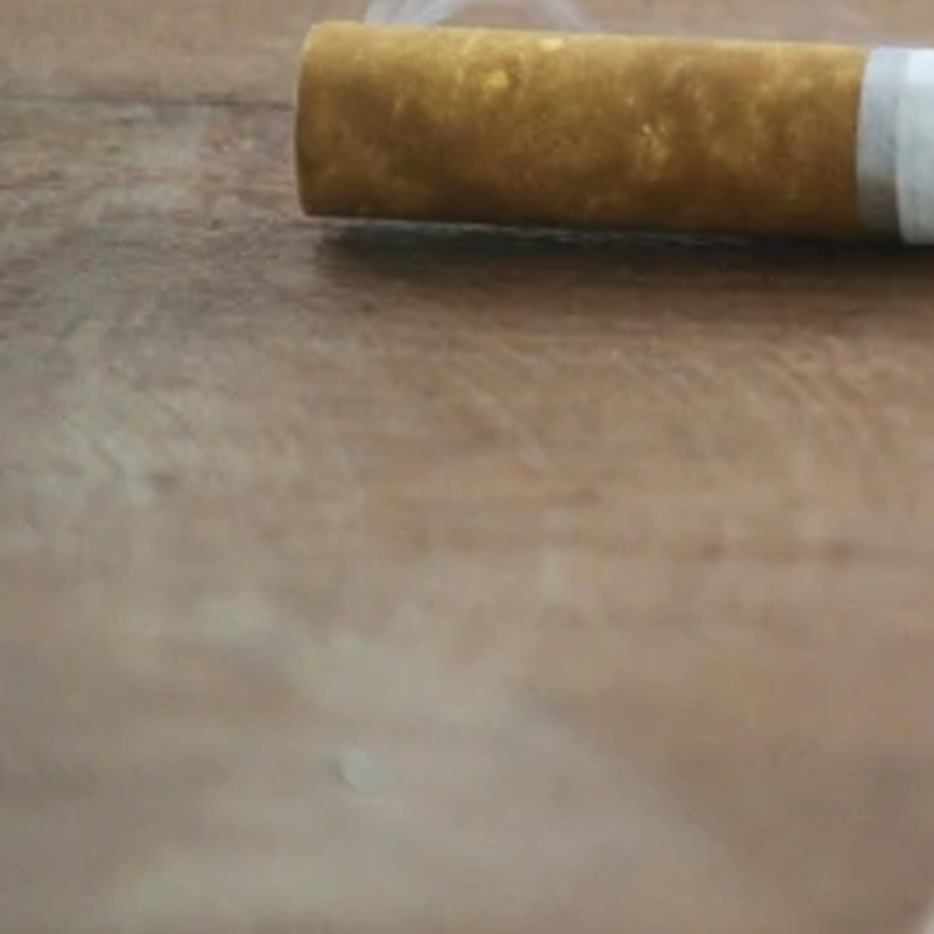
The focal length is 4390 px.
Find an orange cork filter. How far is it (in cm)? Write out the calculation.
Position in the image: (578, 131)
Edge pixels: (299, 117), (858, 145)
Apparent span = sqrt((858 - 299)**2 + (145 - 117)**2) = 560 px
Actual span ~ 2.3 cm
Depth = focal length * actual span / apparent span = 4390 * 2.3 / 560 = 18.0 cm
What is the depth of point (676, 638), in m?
0.17
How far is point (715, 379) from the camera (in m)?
0.18
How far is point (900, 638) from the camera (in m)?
0.16
